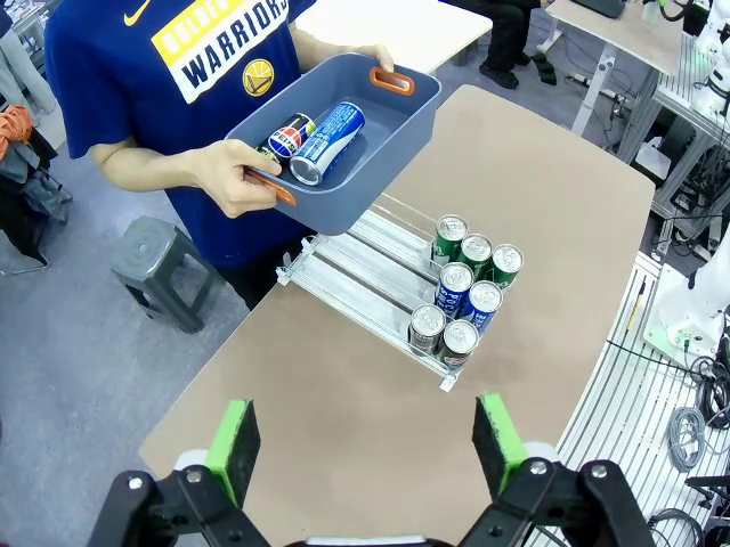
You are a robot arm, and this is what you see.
### Looking at this photo, what's the depth of point x=54, y=348 (m)? Digits only.
1.63

### The black can @ x=292, y=133 is how far from the camera (m)? Digits only.
0.54

### closest to cam between the dispenser lanes @ x=354, y=267 and point x=301, y=82?
point x=301, y=82

### Could you check which is nearer to the camera, point x=300, y=23 or the blue can @ x=327, y=124?
blue can @ x=327, y=124

### What's the distance from my viewpoint to point x=516, y=71 (m)? Digits only.
2.46

### If I'm looking through this camera, how far away is point x=614, y=79 (m)? Digits only.
2.44

### what depth is point x=681, y=205 at
In m, please. Digits only.
1.67

